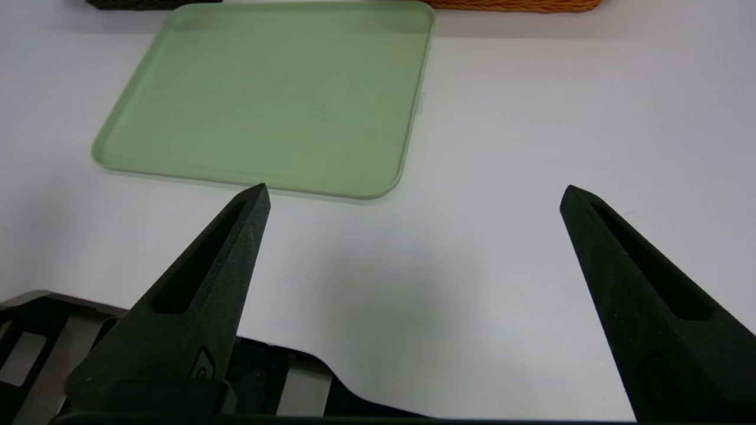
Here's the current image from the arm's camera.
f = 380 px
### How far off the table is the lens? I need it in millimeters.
321

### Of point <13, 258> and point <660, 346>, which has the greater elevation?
point <660, 346>

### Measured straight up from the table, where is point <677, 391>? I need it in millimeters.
239

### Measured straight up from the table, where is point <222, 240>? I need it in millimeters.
241

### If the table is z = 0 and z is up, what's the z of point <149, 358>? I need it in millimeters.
261

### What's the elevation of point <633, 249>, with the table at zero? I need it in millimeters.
226

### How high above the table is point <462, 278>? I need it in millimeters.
0

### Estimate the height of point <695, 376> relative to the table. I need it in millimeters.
245

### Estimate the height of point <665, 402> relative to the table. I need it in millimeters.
235

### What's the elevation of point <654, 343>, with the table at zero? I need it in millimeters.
235

